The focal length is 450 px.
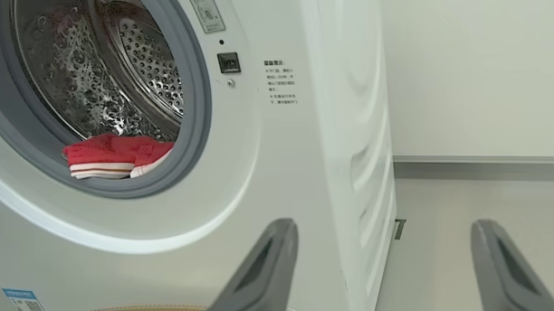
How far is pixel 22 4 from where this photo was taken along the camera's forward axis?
68.9cm

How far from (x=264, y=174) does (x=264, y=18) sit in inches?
6.47

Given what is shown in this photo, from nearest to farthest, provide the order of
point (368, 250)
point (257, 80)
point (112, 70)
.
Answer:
point (257, 80)
point (368, 250)
point (112, 70)

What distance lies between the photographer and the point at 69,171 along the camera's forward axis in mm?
651

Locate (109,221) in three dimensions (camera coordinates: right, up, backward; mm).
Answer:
(-223, -92, -658)

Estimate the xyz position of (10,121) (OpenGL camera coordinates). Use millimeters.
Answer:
(-332, 39, -652)

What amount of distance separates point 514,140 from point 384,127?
15.25 inches

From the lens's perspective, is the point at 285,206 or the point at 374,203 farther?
the point at 374,203

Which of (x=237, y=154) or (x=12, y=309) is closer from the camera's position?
(x=237, y=154)

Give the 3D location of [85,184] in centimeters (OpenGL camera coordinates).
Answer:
(-24.3, -4.1, -63.9)

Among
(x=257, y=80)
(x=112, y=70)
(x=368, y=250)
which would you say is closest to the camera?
(x=257, y=80)

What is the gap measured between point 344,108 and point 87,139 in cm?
36.4

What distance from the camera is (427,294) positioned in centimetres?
76.4

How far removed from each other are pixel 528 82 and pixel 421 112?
9.62 inches

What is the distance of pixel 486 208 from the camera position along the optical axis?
986 millimetres

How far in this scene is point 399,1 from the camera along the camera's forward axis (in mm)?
971

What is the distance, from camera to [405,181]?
3.891 ft

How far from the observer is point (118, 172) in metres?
0.64

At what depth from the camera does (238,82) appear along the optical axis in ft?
1.67

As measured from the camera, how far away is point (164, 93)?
875mm

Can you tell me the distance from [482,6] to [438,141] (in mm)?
309

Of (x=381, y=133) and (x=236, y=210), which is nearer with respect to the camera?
(x=236, y=210)

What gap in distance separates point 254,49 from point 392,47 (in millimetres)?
622
